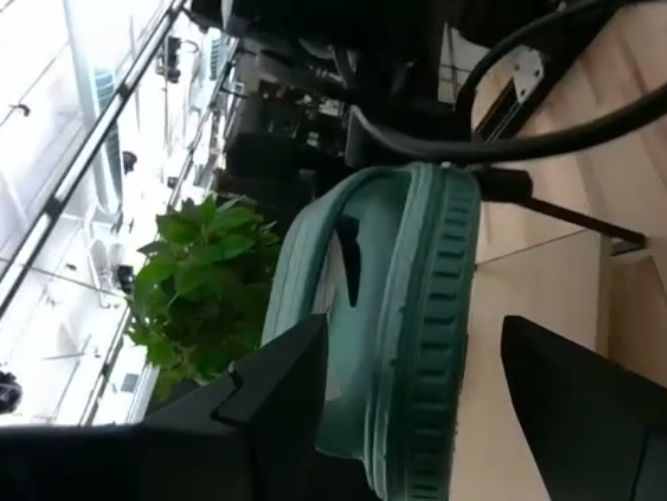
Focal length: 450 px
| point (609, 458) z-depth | 6 cm |
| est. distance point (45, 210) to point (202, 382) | 289 cm |
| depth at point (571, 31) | 49 cm |
